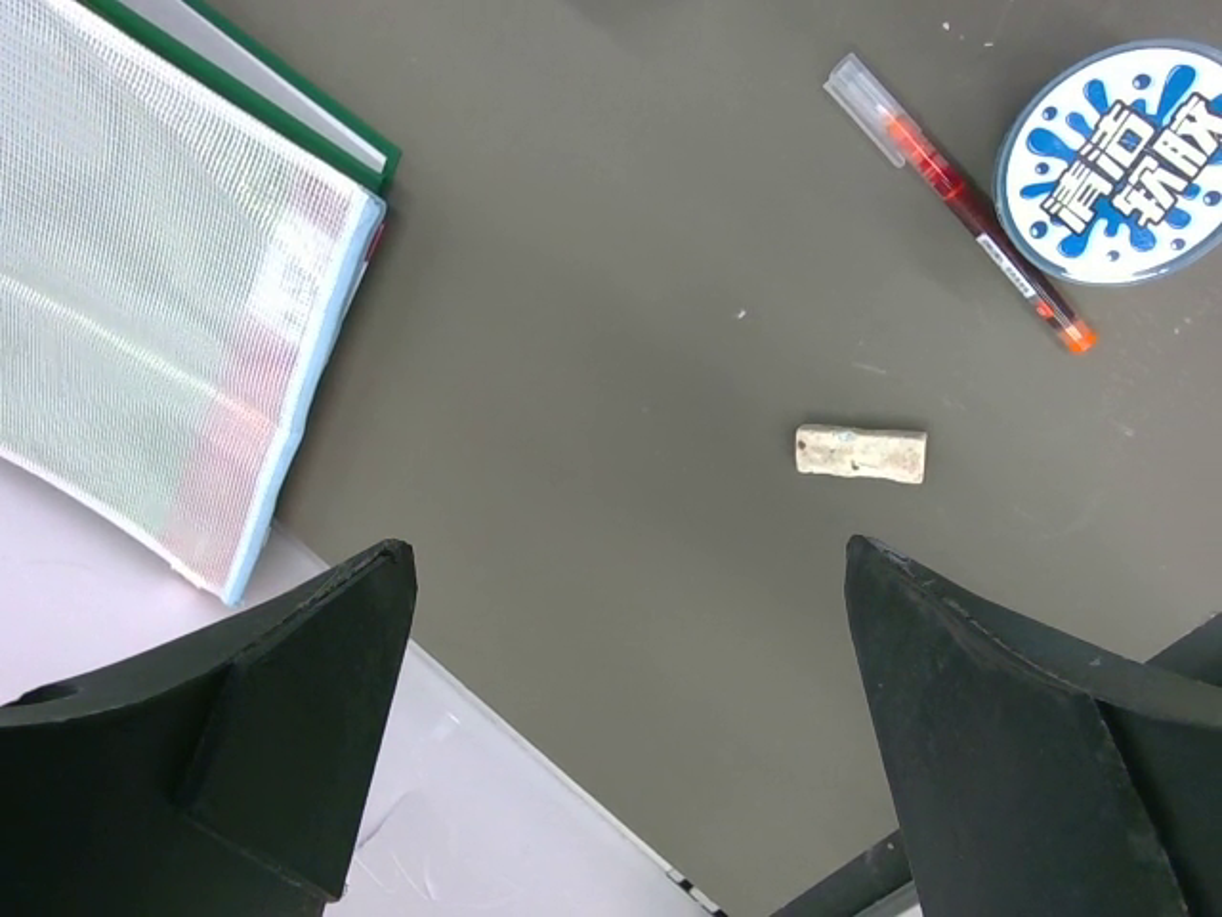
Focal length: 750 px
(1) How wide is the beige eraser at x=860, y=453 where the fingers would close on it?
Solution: 23 millimeters.
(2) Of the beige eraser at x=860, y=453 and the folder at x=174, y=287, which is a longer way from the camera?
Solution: The folder.
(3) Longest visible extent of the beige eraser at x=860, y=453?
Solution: 54 millimeters.
